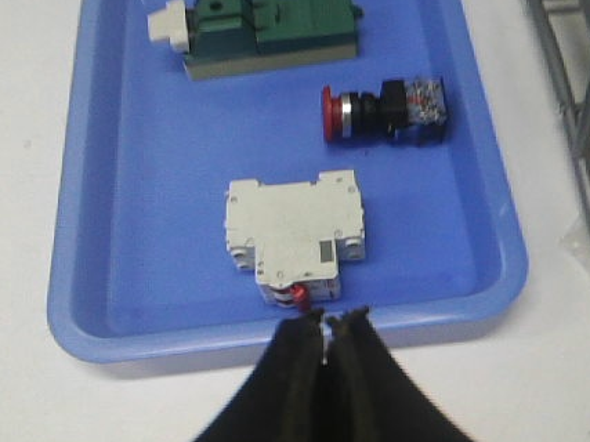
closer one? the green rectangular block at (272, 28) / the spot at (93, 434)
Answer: the spot at (93, 434)
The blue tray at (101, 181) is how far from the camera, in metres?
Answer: about 0.428 m
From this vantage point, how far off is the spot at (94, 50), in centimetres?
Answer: about 46.1 cm
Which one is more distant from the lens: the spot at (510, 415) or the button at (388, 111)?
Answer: the button at (388, 111)
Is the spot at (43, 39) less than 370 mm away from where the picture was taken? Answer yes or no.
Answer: no
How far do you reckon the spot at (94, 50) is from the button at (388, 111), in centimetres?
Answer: about 20.5 cm
